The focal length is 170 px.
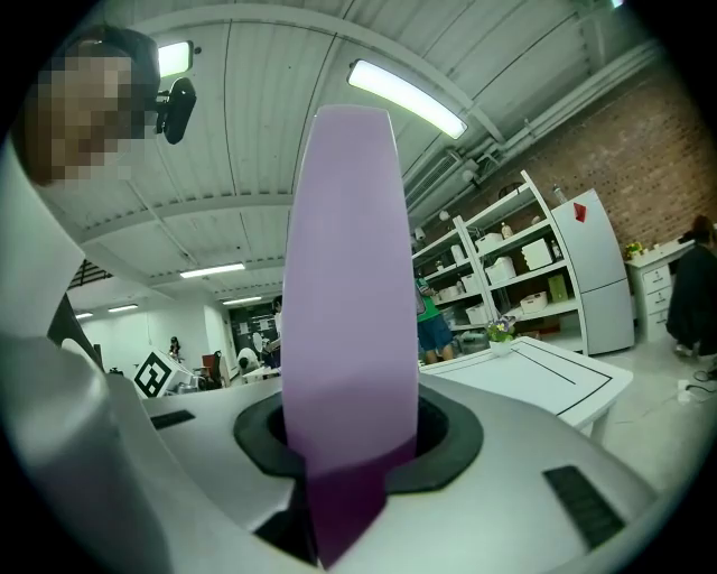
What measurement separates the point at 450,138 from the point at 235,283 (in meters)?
6.073

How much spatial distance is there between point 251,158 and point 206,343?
4.965 m

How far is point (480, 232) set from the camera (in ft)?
7.499

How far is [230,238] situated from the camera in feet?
8.488

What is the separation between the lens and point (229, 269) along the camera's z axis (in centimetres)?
275.9

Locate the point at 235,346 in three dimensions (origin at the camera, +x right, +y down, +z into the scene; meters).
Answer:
(-4.501, 2.246, 5.132)

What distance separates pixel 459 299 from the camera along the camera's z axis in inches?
98.74

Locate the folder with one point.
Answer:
(342, 280)

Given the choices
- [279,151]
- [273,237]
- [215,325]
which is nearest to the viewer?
[279,151]

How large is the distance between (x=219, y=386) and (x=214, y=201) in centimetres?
408.1

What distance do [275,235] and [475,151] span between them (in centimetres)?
359.8

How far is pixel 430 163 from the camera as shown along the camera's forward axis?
1.964 m

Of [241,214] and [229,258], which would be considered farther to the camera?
[229,258]

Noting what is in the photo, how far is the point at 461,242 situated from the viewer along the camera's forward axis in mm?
2524

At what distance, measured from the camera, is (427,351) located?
2.153 m

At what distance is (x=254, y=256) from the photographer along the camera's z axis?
349.2 cm

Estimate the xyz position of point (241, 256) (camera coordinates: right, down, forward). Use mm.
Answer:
(-2644, -646, 3300)

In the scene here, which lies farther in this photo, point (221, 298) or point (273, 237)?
point (221, 298)
